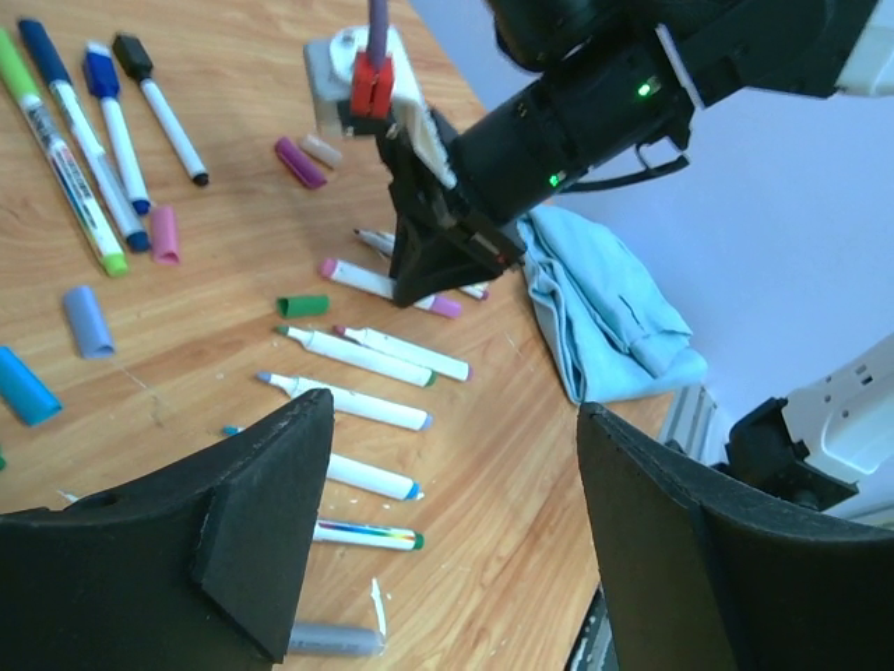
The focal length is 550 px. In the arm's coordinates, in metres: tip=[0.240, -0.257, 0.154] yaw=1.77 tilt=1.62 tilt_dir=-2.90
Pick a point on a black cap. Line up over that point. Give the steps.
Black cap: at (129, 49)
Spot straight below the gripper: (235, 561)
Error right in the picture ≈ -0.158 m
Error up in the picture ≈ 0.250 m
Picture right, in the arm's axes = (cos(yaw), sin(yaw)) = (cos(1.77), sin(1.77)) = (-0.198, 0.980)
Picture up, in the arm's axes = (-sin(yaw), cos(yaw)) = (-0.980, -0.198)
Move = error right × picture right + error up × picture up = -0.158 × (-0.198, 0.980) + 0.250 × (-0.980, -0.198) = (-0.214, -0.204) m
New position = tip + move = (0.240, -0.257) + (-0.214, -0.204) = (0.026, -0.461) m
Distance to move = √((-0.214)² + (-0.204)²) = 0.296 m
Lined up already (within 0.02 m)? 0.296 ≥ 0.02, so no
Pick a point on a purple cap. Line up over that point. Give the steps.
Purple cap: at (94, 341)
Spot straight below the gripper: (235, 561)
Error right in the picture ≈ -0.089 m
Error up in the picture ≈ 0.064 m
Picture right, in the arm's axes = (cos(yaw), sin(yaw)) = (cos(1.77), sin(1.77)) = (-0.198, 0.980)
Picture up, in the arm's axes = (-sin(yaw), cos(yaw)) = (-0.980, -0.198)
Move = error right × picture right + error up × picture up = -0.089 × (-0.198, 0.980) + 0.064 × (-0.980, -0.198) = (-0.045, -0.100) m
New position = tip + move = (0.240, -0.257) + (-0.045, -0.100) = (0.195, -0.357) m
Distance to move = √((-0.045)² + (-0.100)²) = 0.110 m
Lined up already (within 0.02 m)? 0.110 ≥ 0.02, so no
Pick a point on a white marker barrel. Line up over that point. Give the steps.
White marker barrel: at (349, 352)
Spot straight below the gripper: (235, 561)
Error right in the picture ≈ 0.027 m
Error up in the picture ≈ 0.128 m
Picture right, in the arm's axes = (cos(yaw), sin(yaw)) = (cos(1.77), sin(1.77)) = (-0.198, 0.980)
Picture up, in the arm's axes = (-sin(yaw), cos(yaw)) = (-0.980, -0.198)
Move = error right × picture right + error up × picture up = 0.027 × (-0.198, 0.980) + 0.128 × (-0.980, -0.198) = (-0.131, 0.001) m
New position = tip + move = (0.240, -0.257) + (-0.131, 0.001) = (0.109, -0.256) m
Distance to move = √((-0.131)² + 0.001²) = 0.131 m
Lined up already (within 0.02 m)? 0.131 ≥ 0.02, so no
